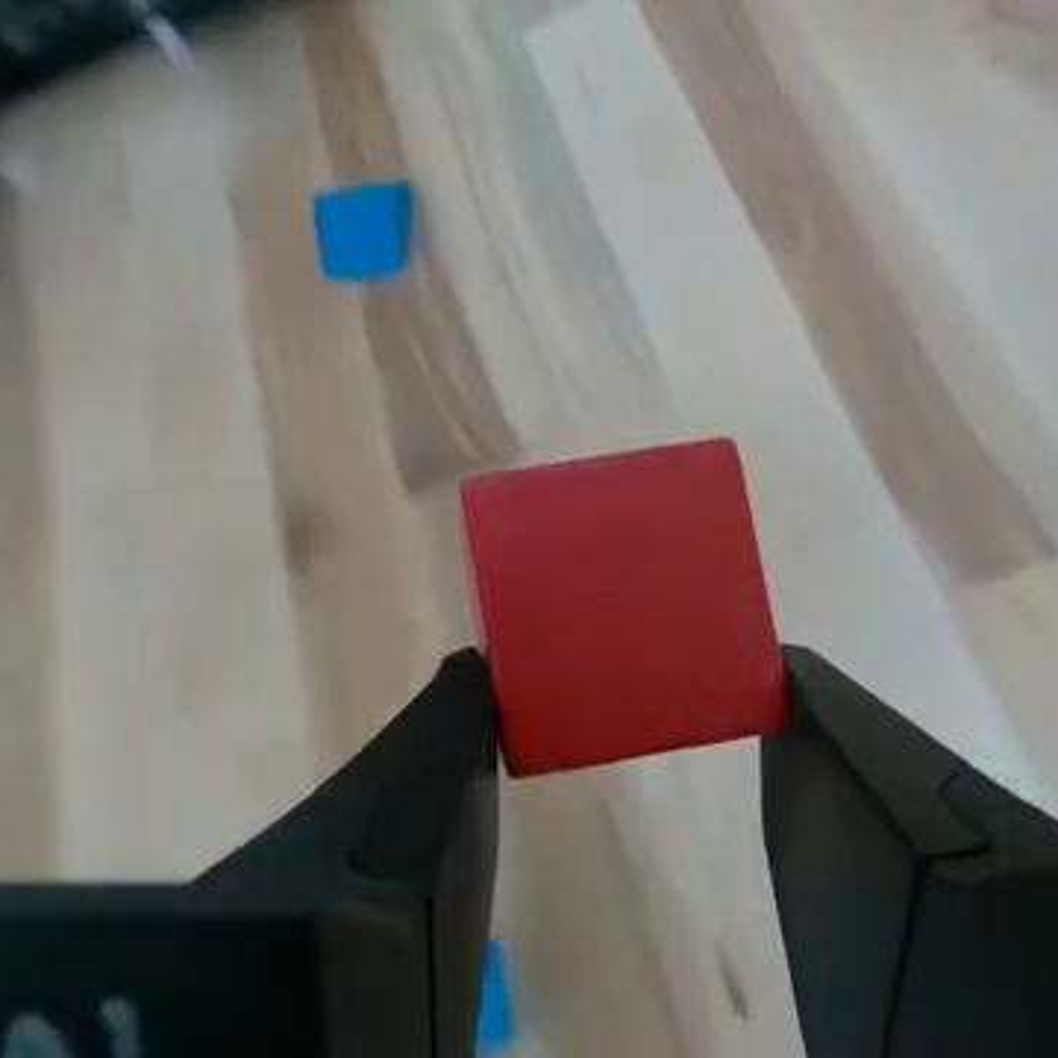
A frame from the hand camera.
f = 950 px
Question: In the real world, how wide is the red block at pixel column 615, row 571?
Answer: That'd be about 2.8 centimetres.

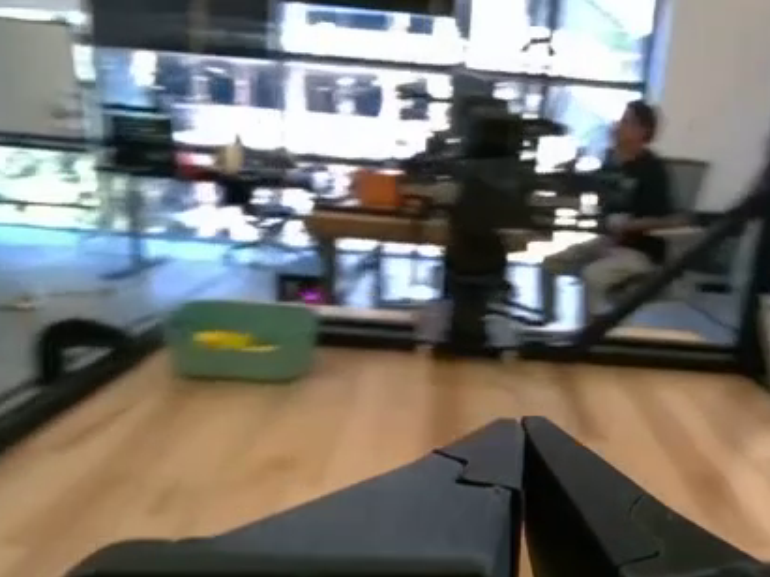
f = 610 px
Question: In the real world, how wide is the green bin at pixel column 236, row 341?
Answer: That'd be about 14.9 centimetres.

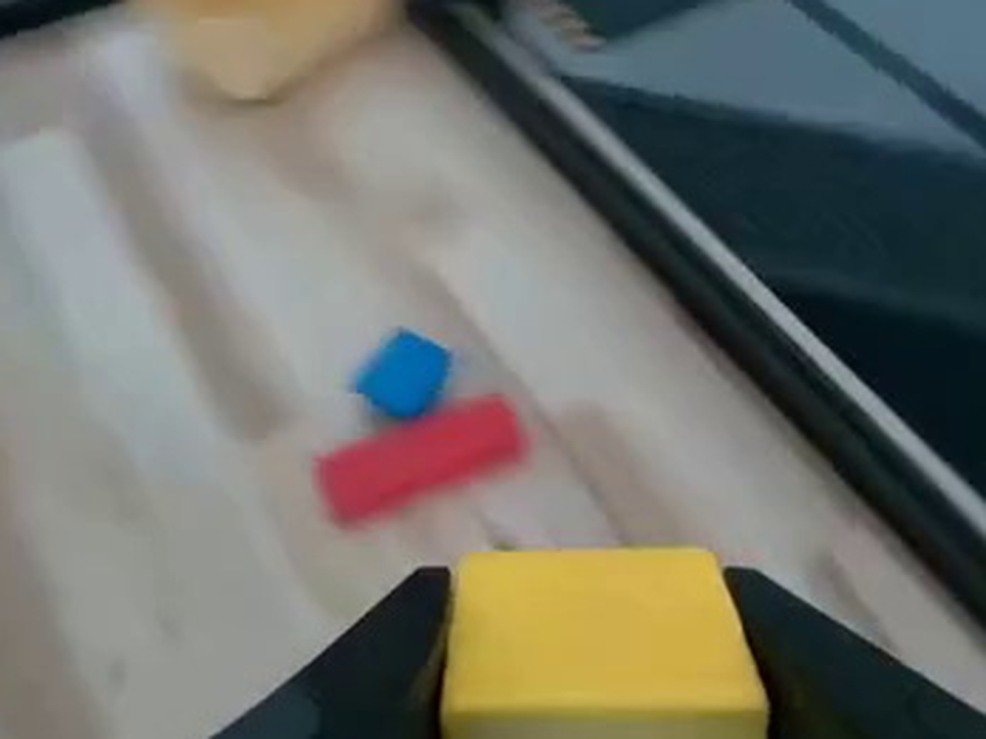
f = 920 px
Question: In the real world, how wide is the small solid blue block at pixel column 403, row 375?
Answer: That'd be about 3.6 centimetres.

